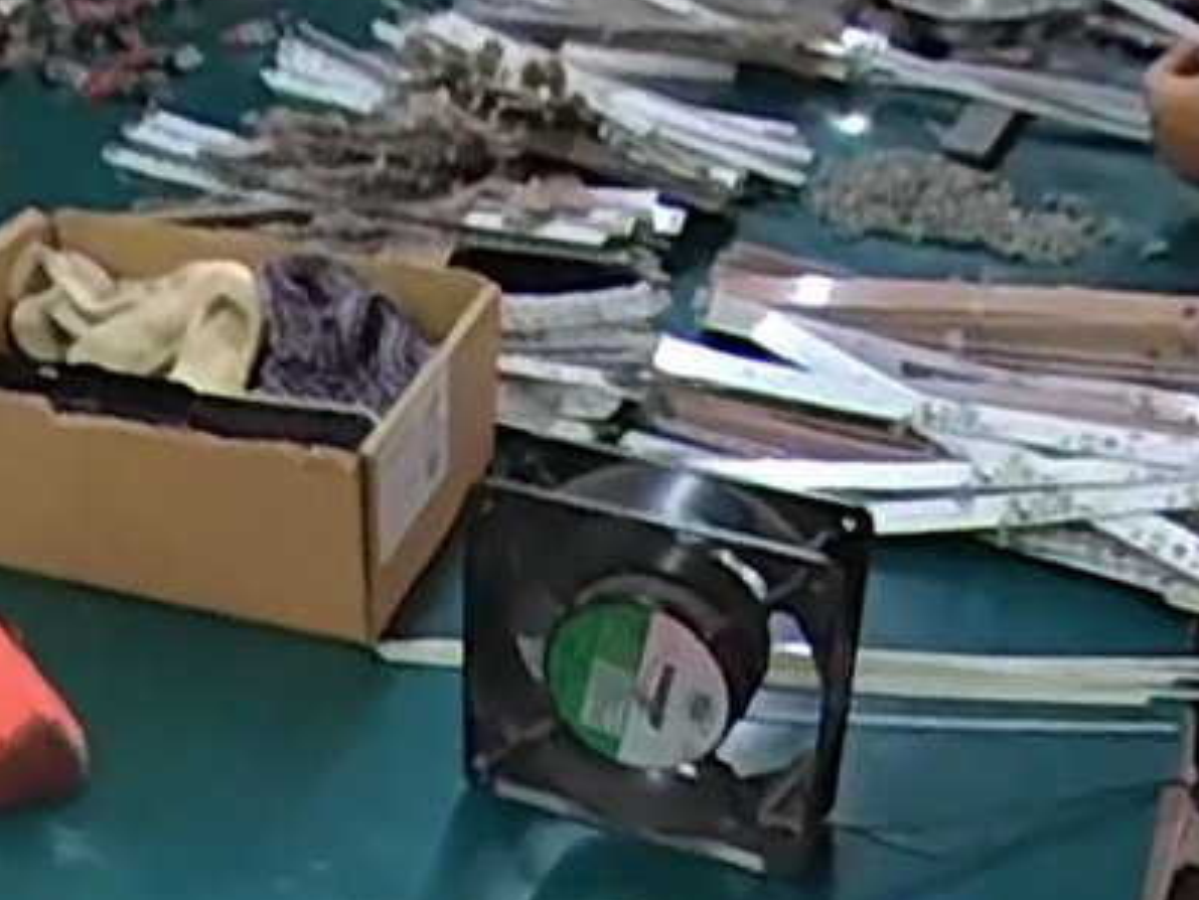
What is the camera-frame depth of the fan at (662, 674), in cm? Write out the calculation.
Opposite edges: (461, 617), (851, 703)
Real size across the view ≈ 12.6 cm
Size in the image = √((851 - 461)² + (703 - 617)²) = 399 px
Focal length ≈ 1830 px
Distance = focal length · real size / size in the image = 1830 · 12.6 / 399 = 57.8 cm
